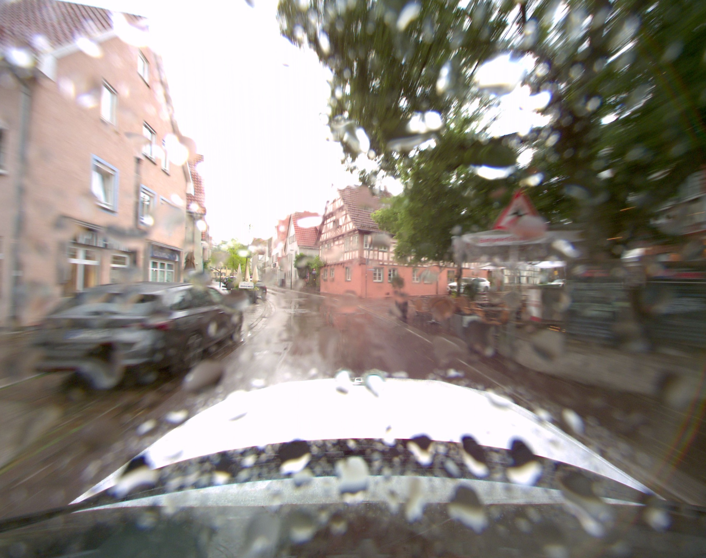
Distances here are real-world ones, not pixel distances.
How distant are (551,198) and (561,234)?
0.98 metres

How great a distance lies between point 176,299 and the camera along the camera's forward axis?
13.0 ft

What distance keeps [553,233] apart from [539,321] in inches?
77.1

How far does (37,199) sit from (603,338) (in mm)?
12303

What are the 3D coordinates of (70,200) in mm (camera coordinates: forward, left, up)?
(7538, 8200, 2162)

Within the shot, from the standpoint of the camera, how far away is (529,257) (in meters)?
9.30

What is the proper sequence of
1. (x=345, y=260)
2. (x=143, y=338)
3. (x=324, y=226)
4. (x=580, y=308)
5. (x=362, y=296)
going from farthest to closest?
(x=324, y=226)
(x=345, y=260)
(x=362, y=296)
(x=580, y=308)
(x=143, y=338)

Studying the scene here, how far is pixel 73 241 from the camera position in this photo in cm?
750

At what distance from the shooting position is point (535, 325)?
6007 mm

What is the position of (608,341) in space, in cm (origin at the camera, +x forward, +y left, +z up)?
(390, -370, -93)

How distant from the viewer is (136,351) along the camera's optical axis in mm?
3600

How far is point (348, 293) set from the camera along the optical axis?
23.3 meters

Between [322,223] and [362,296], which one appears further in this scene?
[322,223]

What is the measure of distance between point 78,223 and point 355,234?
16744 mm

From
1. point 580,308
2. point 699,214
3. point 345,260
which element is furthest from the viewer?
point 345,260

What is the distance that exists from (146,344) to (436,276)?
24279 mm

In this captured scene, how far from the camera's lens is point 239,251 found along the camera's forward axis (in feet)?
100

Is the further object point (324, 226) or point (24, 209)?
point (324, 226)

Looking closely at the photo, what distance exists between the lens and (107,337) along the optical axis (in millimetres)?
3543

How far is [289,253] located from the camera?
4001 centimetres

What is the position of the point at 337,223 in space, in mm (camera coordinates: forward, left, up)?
(25157, 1903, 5112)

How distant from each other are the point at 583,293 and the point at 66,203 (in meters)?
12.4

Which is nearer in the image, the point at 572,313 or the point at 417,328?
the point at 572,313
